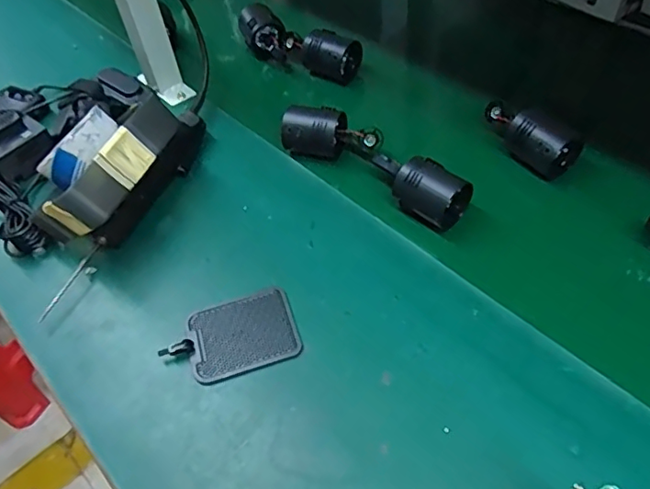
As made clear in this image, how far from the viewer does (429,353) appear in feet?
1.62

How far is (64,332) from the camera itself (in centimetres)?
53.8

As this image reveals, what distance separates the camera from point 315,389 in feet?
1.55

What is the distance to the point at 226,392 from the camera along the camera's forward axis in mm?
482

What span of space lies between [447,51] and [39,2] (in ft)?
2.44

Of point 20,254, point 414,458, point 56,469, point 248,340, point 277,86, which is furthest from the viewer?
point 56,469

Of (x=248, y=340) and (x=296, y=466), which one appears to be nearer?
(x=296, y=466)

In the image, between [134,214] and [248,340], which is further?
[134,214]

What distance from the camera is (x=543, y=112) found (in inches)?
40.28

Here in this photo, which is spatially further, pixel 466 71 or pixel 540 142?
pixel 466 71

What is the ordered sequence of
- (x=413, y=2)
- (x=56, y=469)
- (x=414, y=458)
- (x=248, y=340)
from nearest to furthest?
(x=414, y=458), (x=248, y=340), (x=413, y=2), (x=56, y=469)

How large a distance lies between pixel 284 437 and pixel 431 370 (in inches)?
5.41

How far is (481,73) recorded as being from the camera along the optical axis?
1090 millimetres

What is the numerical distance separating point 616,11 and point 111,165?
29.00 inches

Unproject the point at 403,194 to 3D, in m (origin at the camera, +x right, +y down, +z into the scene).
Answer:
(0.083, -0.053, 0.587)

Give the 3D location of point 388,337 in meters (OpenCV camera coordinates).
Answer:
(0.058, 0.085, 0.506)

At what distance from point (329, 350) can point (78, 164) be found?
0.31 meters

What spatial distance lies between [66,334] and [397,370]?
12.50 inches

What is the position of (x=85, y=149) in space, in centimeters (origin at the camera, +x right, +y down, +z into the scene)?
(-23.8, -9.4, 55.3)

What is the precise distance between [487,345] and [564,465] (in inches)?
4.48

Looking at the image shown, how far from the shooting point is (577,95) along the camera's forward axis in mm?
959

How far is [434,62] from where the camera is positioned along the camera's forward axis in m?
1.15

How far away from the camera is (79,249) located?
59.8 cm
